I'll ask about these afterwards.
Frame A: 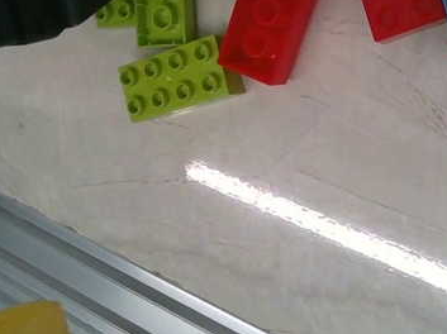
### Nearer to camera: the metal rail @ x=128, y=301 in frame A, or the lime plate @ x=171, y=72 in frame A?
Of the metal rail @ x=128, y=301 in frame A and the lime plate @ x=171, y=72 in frame A, the camera is closer to the lime plate.

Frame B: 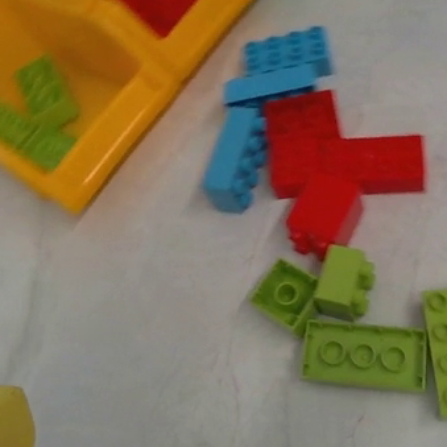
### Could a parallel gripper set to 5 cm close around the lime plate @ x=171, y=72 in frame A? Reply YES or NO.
YES.

